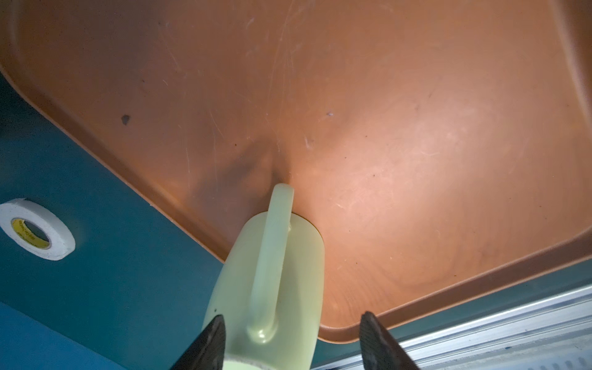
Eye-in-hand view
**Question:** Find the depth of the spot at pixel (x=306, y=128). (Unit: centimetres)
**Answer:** 14.4

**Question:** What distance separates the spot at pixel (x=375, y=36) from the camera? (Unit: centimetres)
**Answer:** 11.5

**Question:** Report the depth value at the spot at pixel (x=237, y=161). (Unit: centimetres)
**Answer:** 16.3

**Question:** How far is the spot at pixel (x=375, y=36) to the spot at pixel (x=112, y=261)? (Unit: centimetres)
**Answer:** 33.2

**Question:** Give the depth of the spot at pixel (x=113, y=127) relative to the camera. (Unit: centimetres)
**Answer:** 16.3

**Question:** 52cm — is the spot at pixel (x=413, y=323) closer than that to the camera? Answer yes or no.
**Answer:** yes

